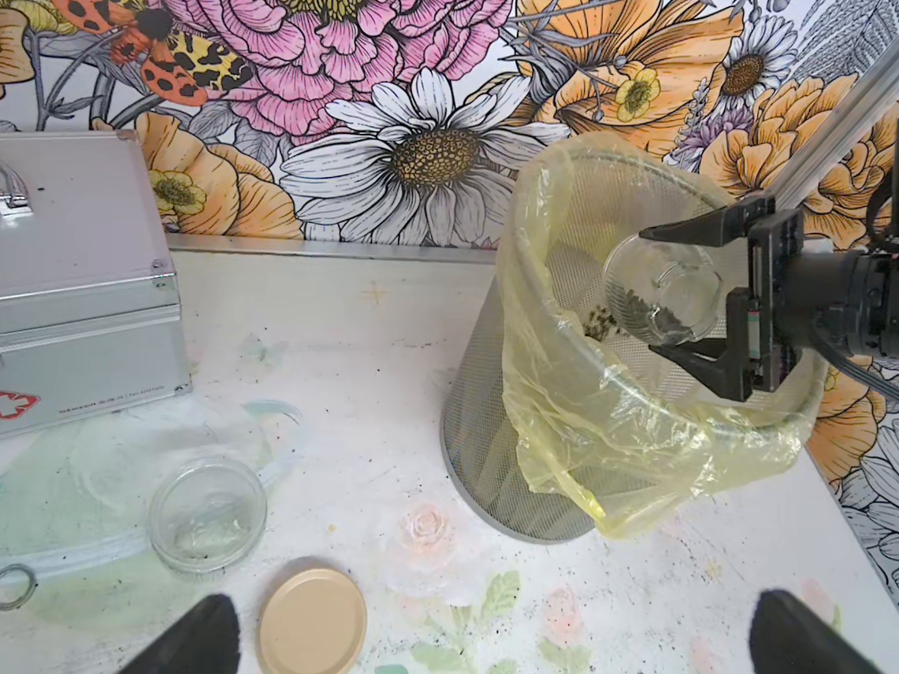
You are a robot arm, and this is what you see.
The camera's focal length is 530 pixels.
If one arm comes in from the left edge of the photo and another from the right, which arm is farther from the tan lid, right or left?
right
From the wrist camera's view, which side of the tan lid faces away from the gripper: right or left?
left
